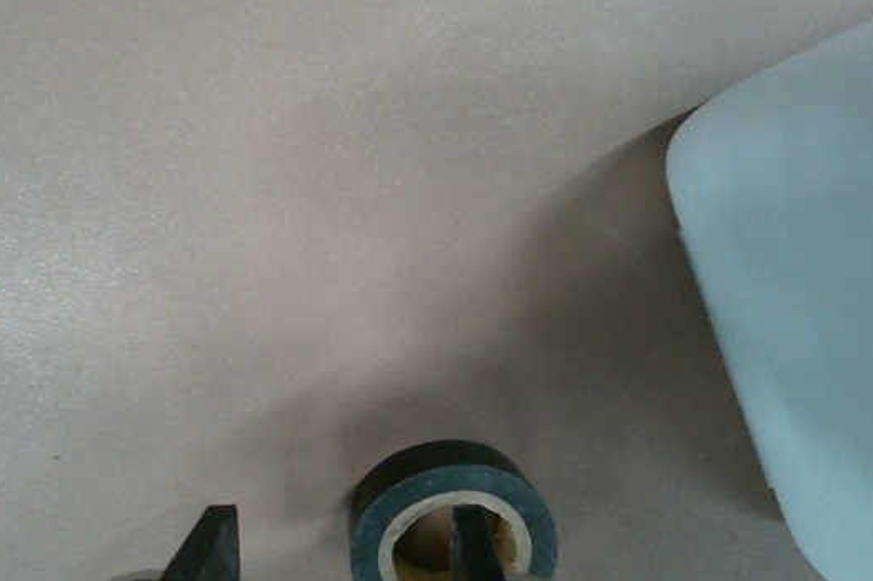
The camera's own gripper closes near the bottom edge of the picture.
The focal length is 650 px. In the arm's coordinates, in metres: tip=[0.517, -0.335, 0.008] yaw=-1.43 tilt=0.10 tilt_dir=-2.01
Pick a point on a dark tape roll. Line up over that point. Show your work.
Dark tape roll: pixel (395, 501)
Going straight down, the gripper lands at: (342, 569)
Error right in the image: about 0.014 m
Error up in the image: about 0.018 m
Image right, in the arm's axes = (cos(yaw), sin(yaw)) = (cos(-1.43), sin(-1.43)) = (0.140, -0.990)
Image up, in the arm's axes = (-sin(yaw), cos(yaw)) = (0.990, 0.140)
Move = error right * image right + error up * image up = 0.014 * (0.140, -0.990) + 0.018 * (0.990, 0.140) = (0.020, -0.011) m
Target = tip + move = (0.517, -0.335) + (0.020, -0.011) = (0.537, -0.346) m
Length of the move = sqrt(0.020^2 + (-0.011)^2) = 0.023 m
Lined up to begin with (within 0.02 m)? 0.023 >= 0.02, so no
